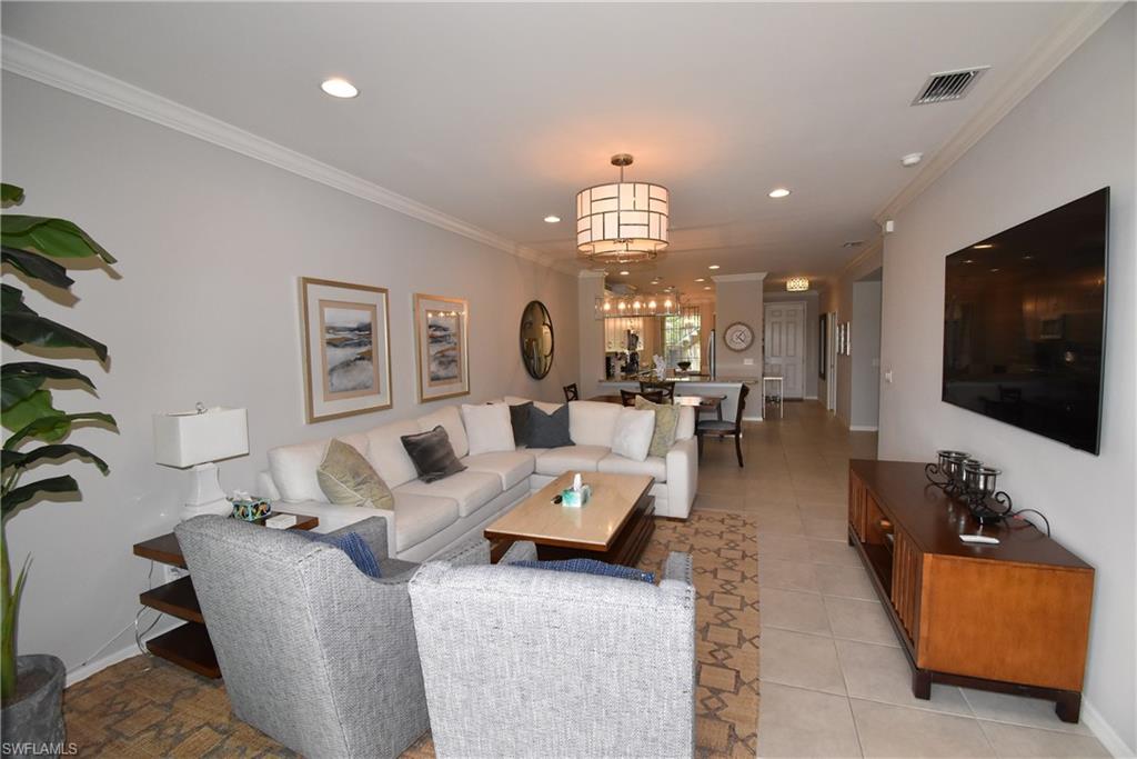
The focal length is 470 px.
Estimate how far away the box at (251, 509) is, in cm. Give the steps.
Edges: (232, 508), (271, 511)
True size ~ 23.5 cm
Apparent size = sqrt((271 - 232)**2 + (511 - 508)**2) = 39 px
Distance from the camera = focal length * true size / apparent size = 470 * 23.5 / 39 = 283.2 cm
